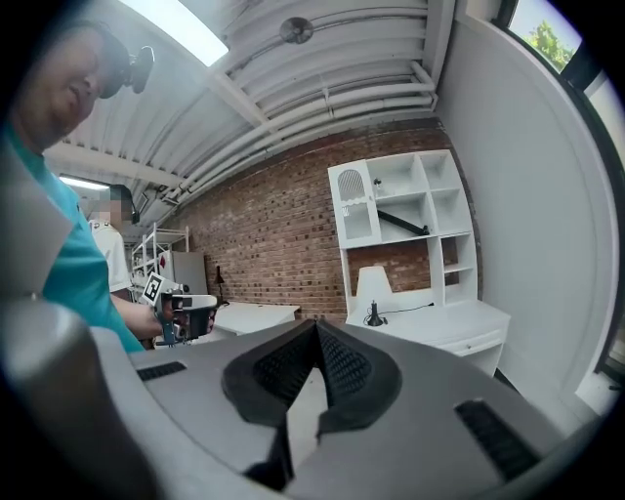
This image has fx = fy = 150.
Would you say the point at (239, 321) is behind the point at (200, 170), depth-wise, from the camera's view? No
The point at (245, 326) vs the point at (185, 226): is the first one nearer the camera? Yes
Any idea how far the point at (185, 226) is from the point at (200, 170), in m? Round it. 1.5
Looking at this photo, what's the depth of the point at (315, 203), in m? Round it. 1.5
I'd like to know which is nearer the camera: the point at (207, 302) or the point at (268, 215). point at (207, 302)
